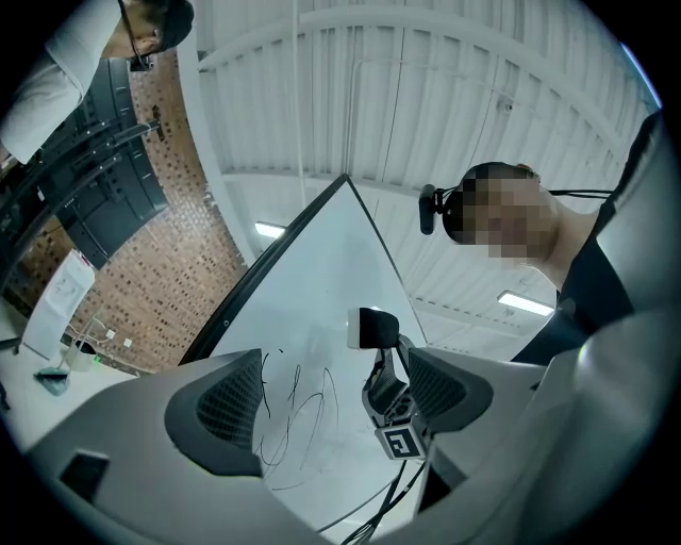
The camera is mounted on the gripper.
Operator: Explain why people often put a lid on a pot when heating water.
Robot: A lid traps heat and steam, so the water boils faster and uses less energy.
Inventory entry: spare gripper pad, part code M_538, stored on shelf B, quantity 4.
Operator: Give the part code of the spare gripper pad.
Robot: M_538
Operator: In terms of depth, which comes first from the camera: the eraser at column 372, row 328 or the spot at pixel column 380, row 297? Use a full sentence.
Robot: The nearer to the camera, of the eraser at column 372, row 328 and the spot at pixel column 380, row 297, is the eraser at column 372, row 328.
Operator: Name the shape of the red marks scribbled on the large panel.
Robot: The scribbled marks are black rather than red, and they are loose, curving lines.
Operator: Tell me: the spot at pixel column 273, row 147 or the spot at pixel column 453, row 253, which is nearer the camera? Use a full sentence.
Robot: Looking at the spot at pixel column 273, row 147 and the spot at pixel column 453, row 253, what sits nearer the lens is the spot at pixel column 273, row 147.
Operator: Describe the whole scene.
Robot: A wide fisheye view looks up past pale gripper jaws with dark ridged pads toward a framed whiteboard with scribbles on it. A person with a blurred face and a head-mounted device is on the right, and another person is partly visible at the upper left. Behind them are a brick wall and a white ribbed ceiling with lights.
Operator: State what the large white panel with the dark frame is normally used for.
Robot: It is normally used for writing and drawing with markers that can be wiped off.
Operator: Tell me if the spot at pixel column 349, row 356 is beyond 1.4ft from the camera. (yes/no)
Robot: no
